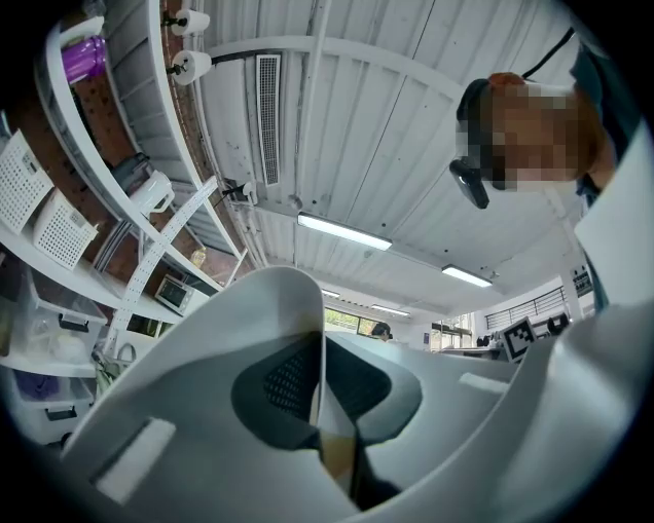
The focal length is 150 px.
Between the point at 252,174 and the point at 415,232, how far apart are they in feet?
7.380

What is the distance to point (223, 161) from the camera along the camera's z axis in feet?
4.346

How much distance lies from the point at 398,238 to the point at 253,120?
2.339 metres

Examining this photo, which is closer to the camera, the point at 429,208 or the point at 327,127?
the point at 327,127

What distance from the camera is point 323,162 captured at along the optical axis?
1.531 m

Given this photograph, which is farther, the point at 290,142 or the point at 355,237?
the point at 355,237

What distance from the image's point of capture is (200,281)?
1462 mm

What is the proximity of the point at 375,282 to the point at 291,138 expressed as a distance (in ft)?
11.000

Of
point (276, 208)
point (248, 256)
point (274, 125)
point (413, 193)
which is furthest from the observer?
point (248, 256)

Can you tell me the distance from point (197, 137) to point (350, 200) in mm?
1888

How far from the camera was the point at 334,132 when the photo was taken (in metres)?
1.221

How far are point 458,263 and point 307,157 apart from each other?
2.955 m

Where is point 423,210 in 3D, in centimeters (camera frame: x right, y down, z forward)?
(120.3, -63.7, 171.5)

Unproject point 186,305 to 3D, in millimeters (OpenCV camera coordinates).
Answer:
(-1152, 373, 987)

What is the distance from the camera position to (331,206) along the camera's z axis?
2038 millimetres

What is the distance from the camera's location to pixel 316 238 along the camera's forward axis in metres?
2.769

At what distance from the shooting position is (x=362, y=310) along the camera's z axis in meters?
5.471

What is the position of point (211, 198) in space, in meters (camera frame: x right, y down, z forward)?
(-1.476, -0.802, 1.618)

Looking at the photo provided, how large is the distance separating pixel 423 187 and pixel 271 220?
234.7cm

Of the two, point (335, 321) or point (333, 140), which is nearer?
point (333, 140)

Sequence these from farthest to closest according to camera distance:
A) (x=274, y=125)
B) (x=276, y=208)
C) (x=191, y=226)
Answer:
1. (x=276, y=208)
2. (x=191, y=226)
3. (x=274, y=125)

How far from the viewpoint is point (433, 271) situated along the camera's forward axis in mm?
2753

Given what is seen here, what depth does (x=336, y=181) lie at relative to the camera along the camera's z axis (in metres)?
1.696
